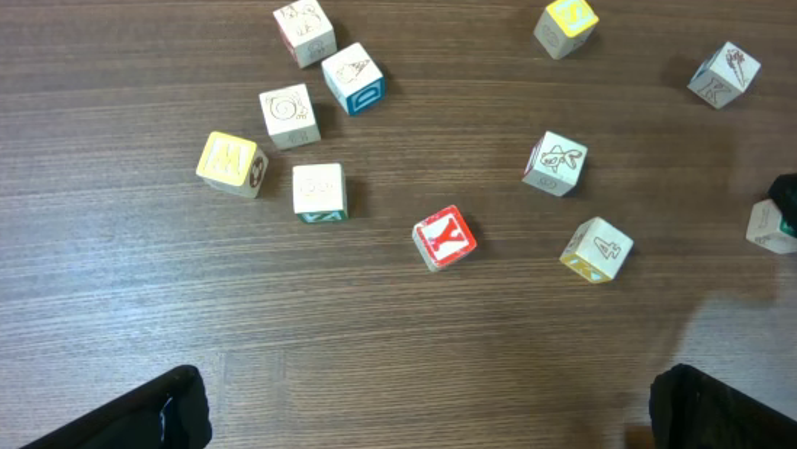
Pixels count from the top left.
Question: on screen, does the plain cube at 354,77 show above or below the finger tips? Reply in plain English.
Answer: In the photo, the plain cube at 354,77 is above the finger tips.

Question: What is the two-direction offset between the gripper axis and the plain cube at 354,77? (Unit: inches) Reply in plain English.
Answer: In the end effector's frame, pointing the fingers straight at the plain cube at 354,77 calls for a shift of 2.1 inches left and 0.9 inches up.

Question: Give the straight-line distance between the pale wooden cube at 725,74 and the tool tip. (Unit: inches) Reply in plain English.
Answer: The separation between the fingertips and the pale wooden cube at 725,74 measures 13.8 inches.

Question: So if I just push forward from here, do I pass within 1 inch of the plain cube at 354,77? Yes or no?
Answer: no

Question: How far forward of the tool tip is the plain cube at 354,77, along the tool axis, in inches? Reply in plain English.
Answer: In the pointing direction, the distance still to close between the jaws and the plain cube at 354,77 is 9.8 inches.

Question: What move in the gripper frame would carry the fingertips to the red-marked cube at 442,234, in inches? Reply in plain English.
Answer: The hand-frame displacement from the fingertips to the red-marked cube at 442,234 is 0.1 inches right, 2.4 inches down and 7.4 inches forward.

